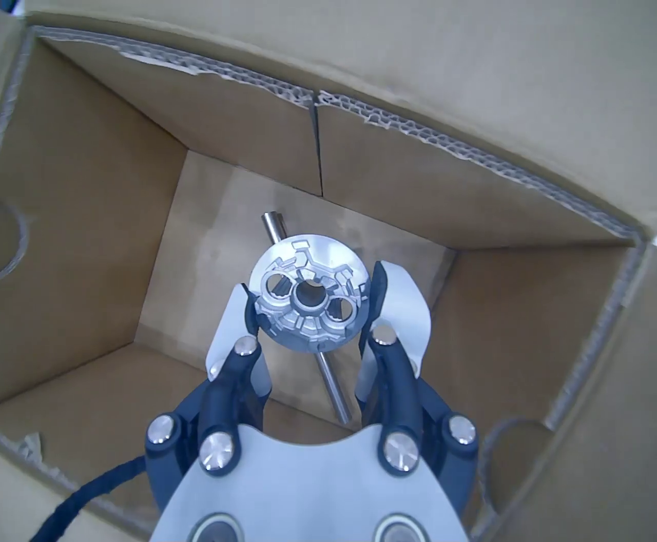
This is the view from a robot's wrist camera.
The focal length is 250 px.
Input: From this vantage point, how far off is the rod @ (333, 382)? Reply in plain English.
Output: Roughly 25.6 cm from the viewpoint.
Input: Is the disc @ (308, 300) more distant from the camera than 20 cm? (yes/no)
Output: No
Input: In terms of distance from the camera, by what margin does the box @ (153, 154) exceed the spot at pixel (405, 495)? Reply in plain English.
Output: Just about 15.7 cm.
